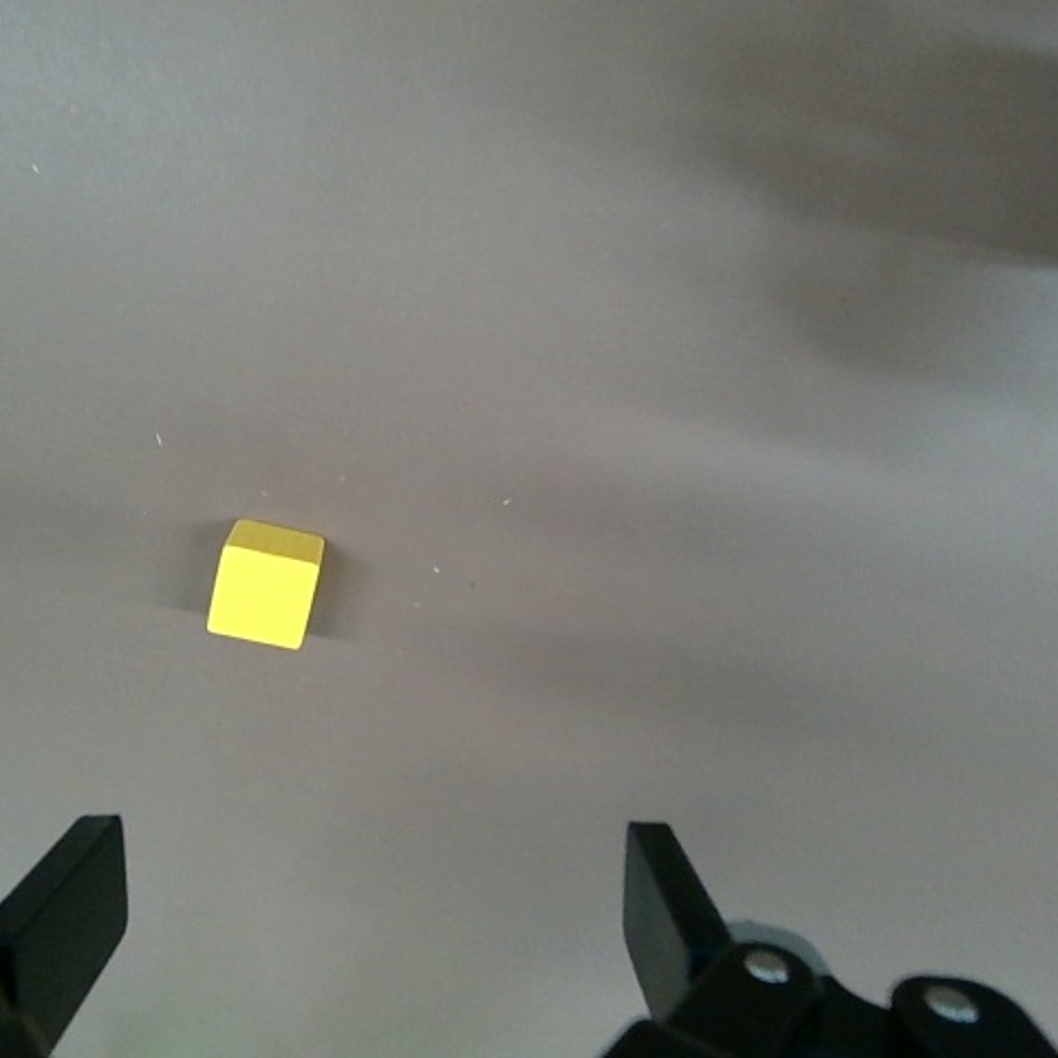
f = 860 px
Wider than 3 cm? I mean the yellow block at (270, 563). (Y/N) Y
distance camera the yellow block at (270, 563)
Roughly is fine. 43 cm
